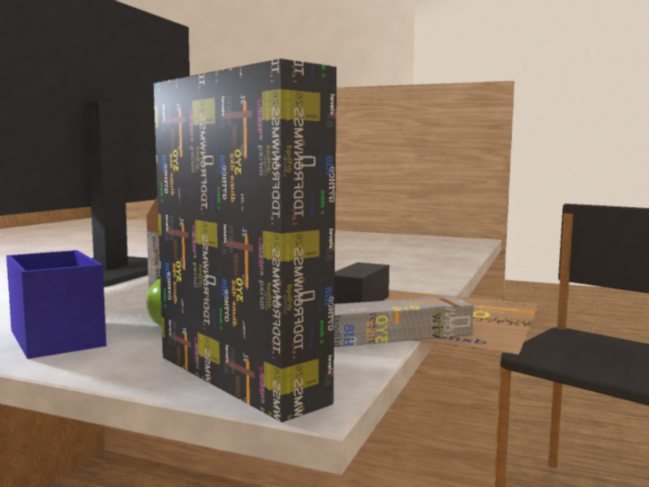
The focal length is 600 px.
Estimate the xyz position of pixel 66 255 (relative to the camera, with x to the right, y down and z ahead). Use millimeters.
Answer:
(-298, 14, 700)

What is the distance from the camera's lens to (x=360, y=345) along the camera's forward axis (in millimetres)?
635

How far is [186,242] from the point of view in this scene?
533 millimetres

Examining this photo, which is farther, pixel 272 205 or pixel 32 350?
pixel 32 350

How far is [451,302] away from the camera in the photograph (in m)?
0.677

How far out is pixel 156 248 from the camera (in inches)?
28.70

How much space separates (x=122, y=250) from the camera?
1.019m

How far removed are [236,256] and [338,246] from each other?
34.49 inches

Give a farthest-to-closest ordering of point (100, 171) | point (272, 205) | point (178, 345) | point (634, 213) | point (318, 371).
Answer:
point (634, 213)
point (100, 171)
point (178, 345)
point (318, 371)
point (272, 205)

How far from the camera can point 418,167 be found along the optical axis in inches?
60.21

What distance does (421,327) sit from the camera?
0.651 meters

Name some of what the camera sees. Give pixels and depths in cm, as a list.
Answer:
- monitor [84, 113]: 95.5 cm
- box [250, 230]: 45.6 cm
- block [362, 283]: 75.0 cm

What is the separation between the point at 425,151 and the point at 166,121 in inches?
41.75

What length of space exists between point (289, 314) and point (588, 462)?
1.905 m

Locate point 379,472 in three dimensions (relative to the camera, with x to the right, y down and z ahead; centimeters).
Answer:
(15.2, 63.6, 167.9)

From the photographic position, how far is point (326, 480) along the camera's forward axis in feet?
5.721

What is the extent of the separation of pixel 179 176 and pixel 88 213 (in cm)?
151.3

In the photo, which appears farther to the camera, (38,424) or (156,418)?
(38,424)
